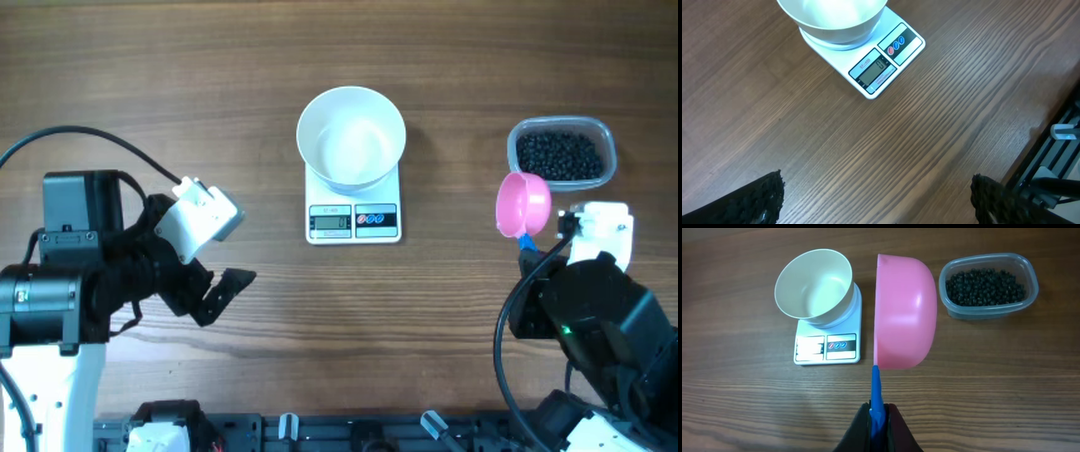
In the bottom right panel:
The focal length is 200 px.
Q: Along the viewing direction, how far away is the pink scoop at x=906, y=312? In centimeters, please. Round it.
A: 10 cm
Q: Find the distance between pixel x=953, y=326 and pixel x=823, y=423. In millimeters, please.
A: 333 mm
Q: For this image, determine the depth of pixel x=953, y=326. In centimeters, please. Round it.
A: 42 cm
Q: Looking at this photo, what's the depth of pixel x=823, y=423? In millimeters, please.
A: 404 mm
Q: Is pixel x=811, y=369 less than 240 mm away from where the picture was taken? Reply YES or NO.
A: NO
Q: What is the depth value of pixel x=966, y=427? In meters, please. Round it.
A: 0.35 m
